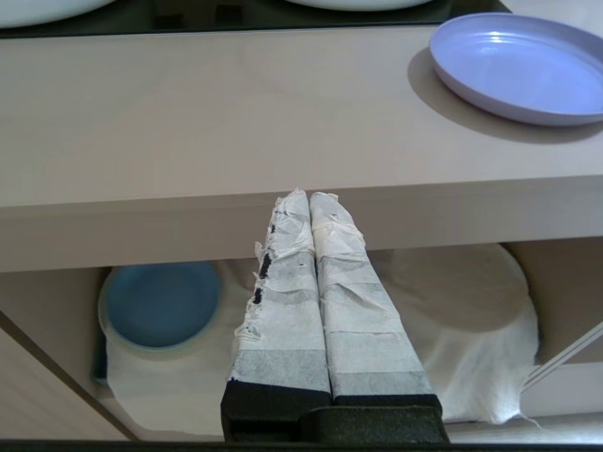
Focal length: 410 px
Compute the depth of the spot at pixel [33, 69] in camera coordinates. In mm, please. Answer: 409 millimetres
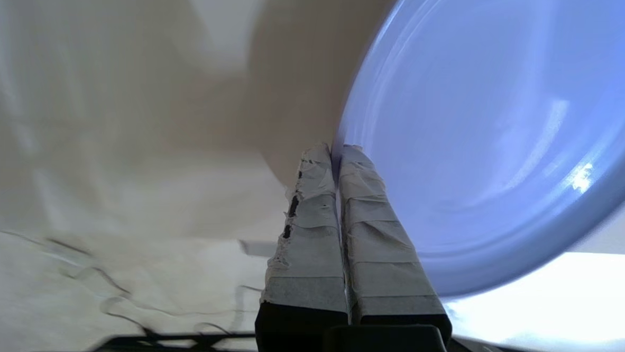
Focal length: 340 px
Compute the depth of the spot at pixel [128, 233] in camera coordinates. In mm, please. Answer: 213 millimetres
